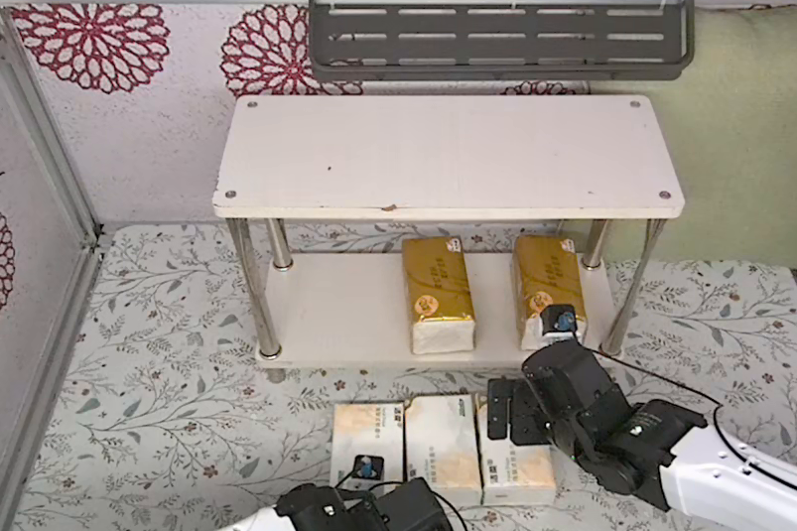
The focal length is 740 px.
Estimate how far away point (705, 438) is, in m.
0.587
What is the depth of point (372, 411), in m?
0.947
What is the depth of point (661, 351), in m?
1.085
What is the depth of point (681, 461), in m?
0.575
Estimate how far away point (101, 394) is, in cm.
103.9
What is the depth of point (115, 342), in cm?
109.5
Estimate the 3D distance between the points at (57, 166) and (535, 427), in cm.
85.1
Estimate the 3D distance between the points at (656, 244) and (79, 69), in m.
0.824
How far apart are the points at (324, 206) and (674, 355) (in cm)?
59.3
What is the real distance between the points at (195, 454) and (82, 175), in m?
0.528
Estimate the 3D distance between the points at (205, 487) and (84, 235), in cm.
55.1
